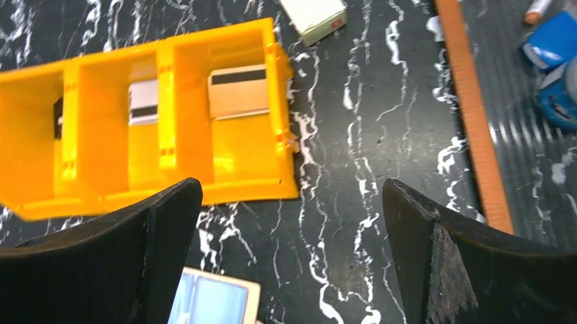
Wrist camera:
What's the forward offset of the orange bin at <81, 174> from the fingertips along the tool axis? I need it in cm. Just the number.
Answer:
12.5
Side offset from my fingertips to the orange bin at <81, 174>? I need it in cm. Just the number. Use signs: + is right.
Answer:
-23.7
